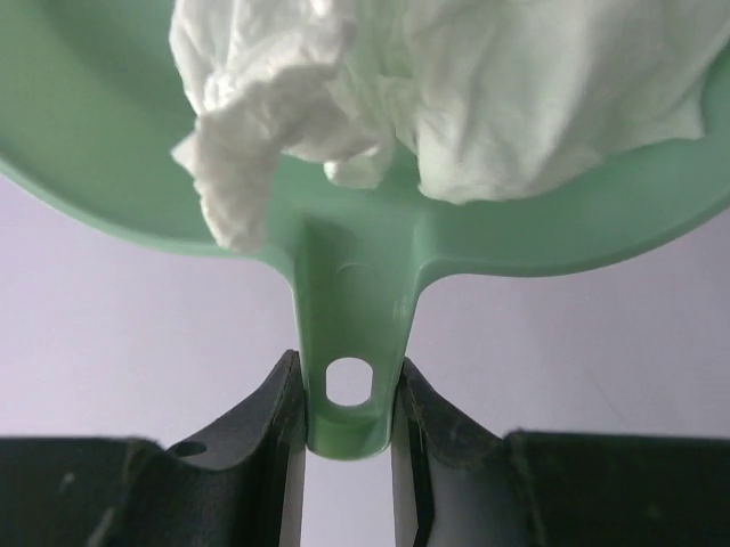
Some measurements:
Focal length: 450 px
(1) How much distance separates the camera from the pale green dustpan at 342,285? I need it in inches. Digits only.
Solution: 4.2
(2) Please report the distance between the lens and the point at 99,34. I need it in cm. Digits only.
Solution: 8.9
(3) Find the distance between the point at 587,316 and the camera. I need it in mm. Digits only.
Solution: 394
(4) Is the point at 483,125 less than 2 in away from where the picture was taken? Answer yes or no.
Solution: No.
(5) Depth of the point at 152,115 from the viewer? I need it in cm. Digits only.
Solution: 9.8
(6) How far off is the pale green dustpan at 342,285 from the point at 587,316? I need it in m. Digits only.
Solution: 0.353
